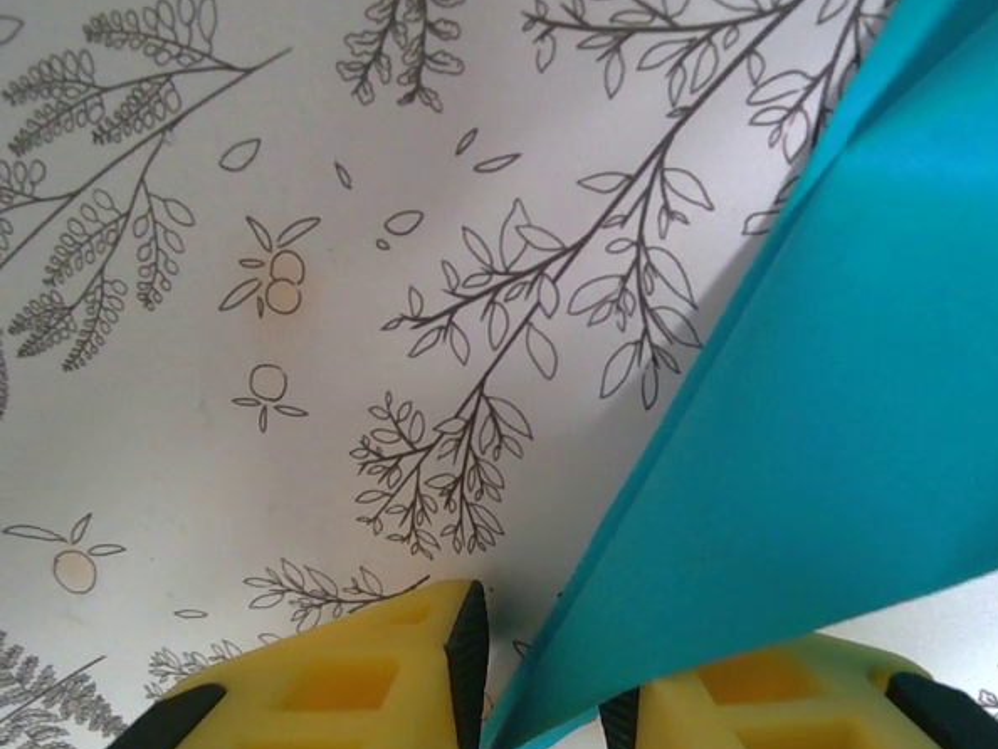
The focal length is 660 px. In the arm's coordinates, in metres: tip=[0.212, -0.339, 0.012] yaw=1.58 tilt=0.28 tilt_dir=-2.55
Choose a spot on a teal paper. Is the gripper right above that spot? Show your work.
Teal paper: pixel (861, 452)
Going straight down, the gripper lands at: (556, 609)
Gap right in the image ≈ 0.034 m
Gap up in the image ≈ 0.030 m
Image right, in the arm's axes = (cos(yaw), sin(yaw)) = (cos(1.58), sin(1.58)) = (-0.009, 1.000)
Image up, in the arm's axes = (-sin(yaw), cos(yaw)) = (-1.000, -0.009)
Move = gap right × image right + gap up × image up = 0.034 × (-0.009, 1.000) + 0.030 × (-1.000, -0.009) = (-0.030, 0.034) m
Goal = tip + move = (0.212, -0.339) + (-0.030, 0.034) = (0.182, -0.305) m
Length of the move = √((-0.030)² + 0.034²) = 0.045 m
Lined up (within 0.02 m)? 0.045 ≥ 0.02, so no
